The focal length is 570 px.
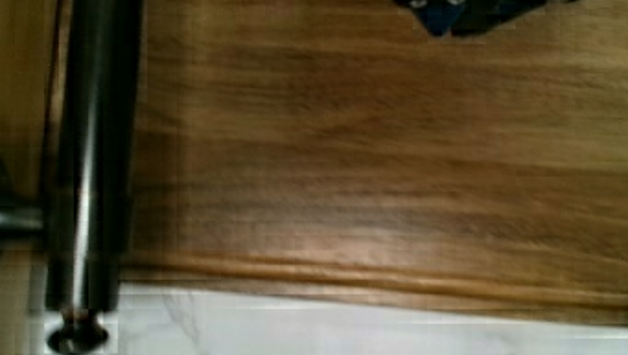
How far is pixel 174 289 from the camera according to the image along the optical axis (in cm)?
25.9

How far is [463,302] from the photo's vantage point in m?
0.24

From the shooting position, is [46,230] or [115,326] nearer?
[46,230]

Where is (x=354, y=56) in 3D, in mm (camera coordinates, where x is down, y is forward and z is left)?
(-53, 248, -18)

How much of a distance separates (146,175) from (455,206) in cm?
13.4

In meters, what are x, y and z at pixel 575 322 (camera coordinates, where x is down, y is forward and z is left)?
(0.061, 0.236, -0.110)

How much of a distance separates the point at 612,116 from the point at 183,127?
0.610 ft

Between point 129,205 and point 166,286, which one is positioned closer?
point 129,205

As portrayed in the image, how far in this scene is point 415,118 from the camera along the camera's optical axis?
0.24 metres

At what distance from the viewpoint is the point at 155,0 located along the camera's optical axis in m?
0.26

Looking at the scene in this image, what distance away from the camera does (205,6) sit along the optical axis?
0.831 ft

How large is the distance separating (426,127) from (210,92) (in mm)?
95

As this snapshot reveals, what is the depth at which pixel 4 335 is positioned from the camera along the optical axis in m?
0.23

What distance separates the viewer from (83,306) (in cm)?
17.5

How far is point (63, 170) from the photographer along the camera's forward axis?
179mm

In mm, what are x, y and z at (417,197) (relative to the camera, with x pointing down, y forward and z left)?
(9, 243, -44)

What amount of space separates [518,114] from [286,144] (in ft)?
0.33

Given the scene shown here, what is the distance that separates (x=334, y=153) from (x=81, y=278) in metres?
0.11

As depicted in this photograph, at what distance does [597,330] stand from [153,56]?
9.04 inches

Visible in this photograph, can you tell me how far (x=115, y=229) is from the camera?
0.18 m
